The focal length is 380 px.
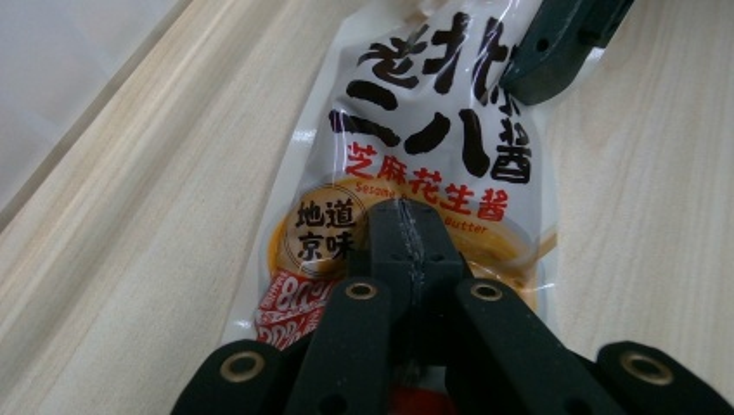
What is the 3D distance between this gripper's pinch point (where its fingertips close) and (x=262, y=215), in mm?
42

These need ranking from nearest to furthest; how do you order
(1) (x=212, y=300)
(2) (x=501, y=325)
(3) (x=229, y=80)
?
(2) (x=501, y=325), (1) (x=212, y=300), (3) (x=229, y=80)

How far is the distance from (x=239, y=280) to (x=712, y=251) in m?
0.15

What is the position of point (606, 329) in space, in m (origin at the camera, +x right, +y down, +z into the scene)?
(0.072, 0.037, 0.112)

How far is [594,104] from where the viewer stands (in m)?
0.14

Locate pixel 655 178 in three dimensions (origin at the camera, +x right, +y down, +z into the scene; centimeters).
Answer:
(10.0, -1.0, 13.0)

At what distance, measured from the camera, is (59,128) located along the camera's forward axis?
0.354ft

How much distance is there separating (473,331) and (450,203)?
3.2 cm

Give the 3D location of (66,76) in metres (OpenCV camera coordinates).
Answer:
(-0.082, -0.036, 0.101)

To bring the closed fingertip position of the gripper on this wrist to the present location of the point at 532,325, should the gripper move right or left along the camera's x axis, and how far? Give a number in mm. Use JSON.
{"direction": "right", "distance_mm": 17}

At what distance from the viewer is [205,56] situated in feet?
0.43

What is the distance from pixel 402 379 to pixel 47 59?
4.52 inches

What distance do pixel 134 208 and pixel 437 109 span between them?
0.09 meters

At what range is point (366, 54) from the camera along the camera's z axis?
0.08 meters

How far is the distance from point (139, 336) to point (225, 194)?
0.04 meters

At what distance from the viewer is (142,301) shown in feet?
0.34

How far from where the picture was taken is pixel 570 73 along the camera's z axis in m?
0.08

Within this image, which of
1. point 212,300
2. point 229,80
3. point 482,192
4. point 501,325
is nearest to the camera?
point 501,325

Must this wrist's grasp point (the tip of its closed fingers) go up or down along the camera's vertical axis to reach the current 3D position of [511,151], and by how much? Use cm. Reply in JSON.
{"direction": "up", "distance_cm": 2.0}

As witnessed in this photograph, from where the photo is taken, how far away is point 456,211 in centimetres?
8.6

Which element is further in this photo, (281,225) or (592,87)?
(592,87)

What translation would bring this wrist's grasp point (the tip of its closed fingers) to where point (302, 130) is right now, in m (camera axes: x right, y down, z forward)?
(-0.031, -0.033, 0.010)

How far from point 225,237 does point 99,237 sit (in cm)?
3.6

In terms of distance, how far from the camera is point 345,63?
0.13 meters

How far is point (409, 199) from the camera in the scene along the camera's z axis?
8.8 cm

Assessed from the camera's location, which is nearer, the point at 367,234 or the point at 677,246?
the point at 367,234

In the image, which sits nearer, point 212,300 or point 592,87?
point 212,300
